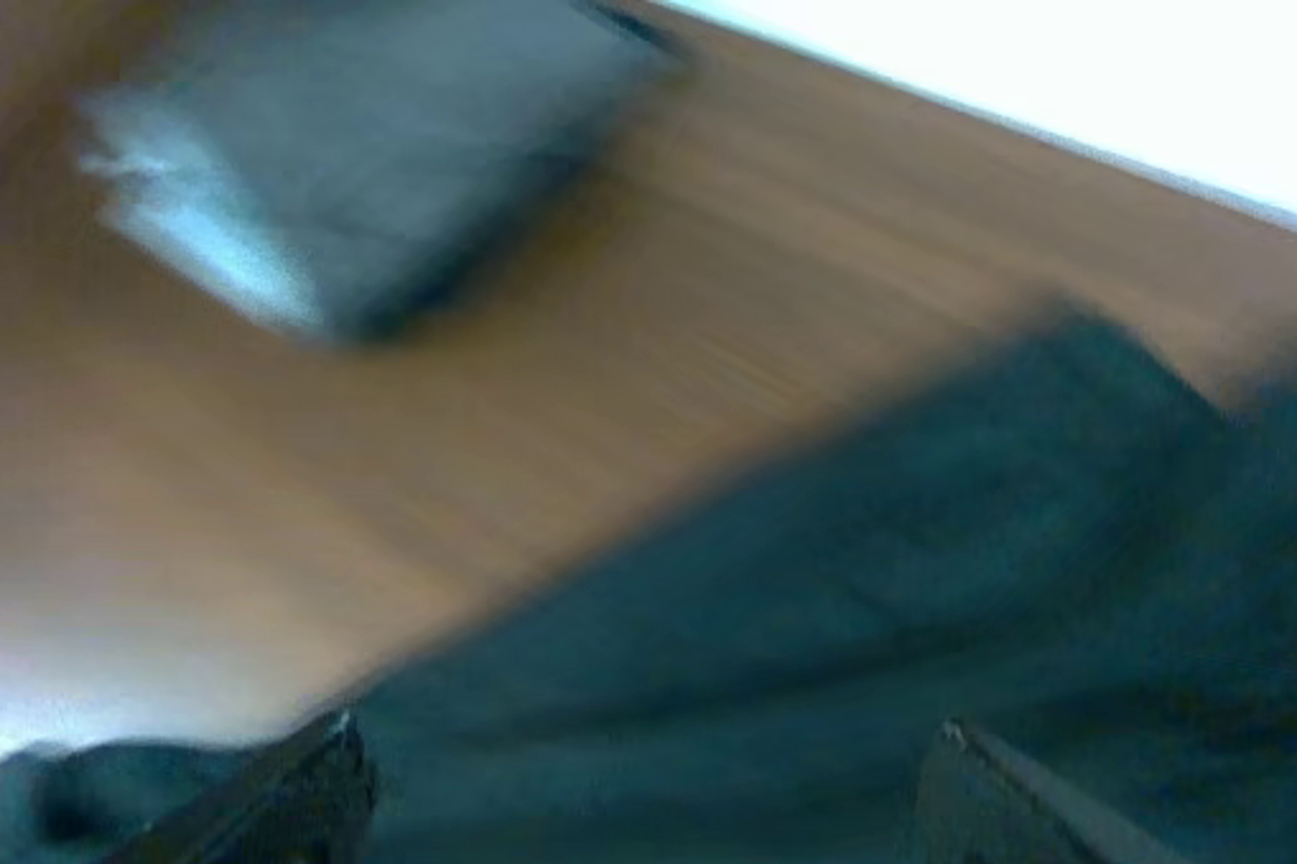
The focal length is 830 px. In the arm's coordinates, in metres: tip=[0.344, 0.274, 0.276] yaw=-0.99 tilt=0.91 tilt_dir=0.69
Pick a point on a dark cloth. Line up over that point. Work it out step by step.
Dark cloth: pixel (1094, 564)
Where the gripper would land: (739, 846)
Error right in the image ≈ 0.166 m
Error up in the image ≈ 0.116 m
Image right, in the arm's axes = (cos(yaw), sin(yaw)) = (cos(-0.99), sin(-0.99)) = (0.549, -0.836)
Image up, in the arm's axes = (-sin(yaw), cos(yaw)) = (0.836, 0.549)
Move = error right × image right + error up × image up = 0.166 × (0.549, -0.836) + 0.116 × (0.836, 0.549) = (0.188, -0.075) m
New position = tip + move = (0.344, 0.274) + (0.188, -0.075) = (0.532, 0.199) m
Length of the move = √(0.188² + (-0.075)²) = 0.202 m
Lined up before moving (within 0.02 m)? 0.202 ≥ 0.02, so no
